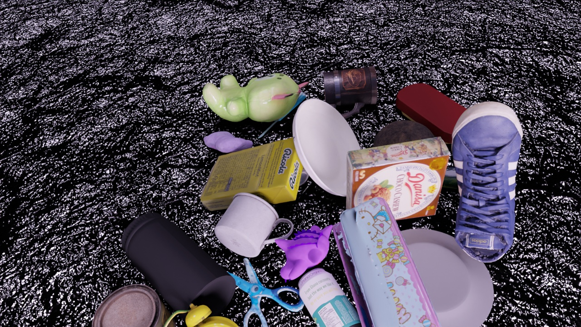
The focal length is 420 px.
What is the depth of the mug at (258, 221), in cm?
65.7
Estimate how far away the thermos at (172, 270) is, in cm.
62.6
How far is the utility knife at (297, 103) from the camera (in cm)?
90.3
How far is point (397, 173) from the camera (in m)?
0.63
